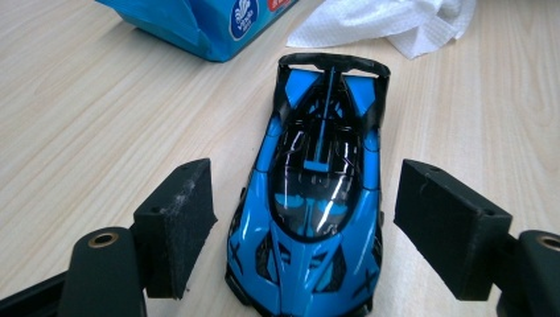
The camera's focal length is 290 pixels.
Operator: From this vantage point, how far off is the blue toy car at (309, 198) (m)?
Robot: 0.131 m
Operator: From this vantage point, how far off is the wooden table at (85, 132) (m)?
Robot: 0.193 m
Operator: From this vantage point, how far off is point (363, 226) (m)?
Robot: 0.124 m
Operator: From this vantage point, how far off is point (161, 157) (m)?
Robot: 0.179 m
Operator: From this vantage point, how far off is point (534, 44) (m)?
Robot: 0.235 m
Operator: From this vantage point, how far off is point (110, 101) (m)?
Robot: 0.210 m
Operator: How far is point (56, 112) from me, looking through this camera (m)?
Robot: 0.205 m
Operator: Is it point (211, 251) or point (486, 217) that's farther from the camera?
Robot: point (211, 251)
